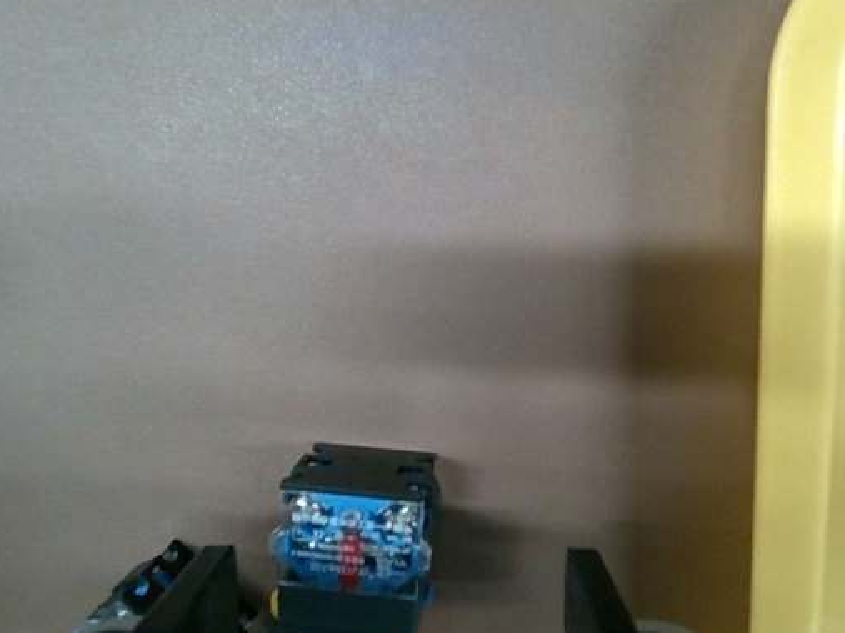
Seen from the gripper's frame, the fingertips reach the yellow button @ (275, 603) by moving 29 mm to the left, 0 mm down and 16 mm back.
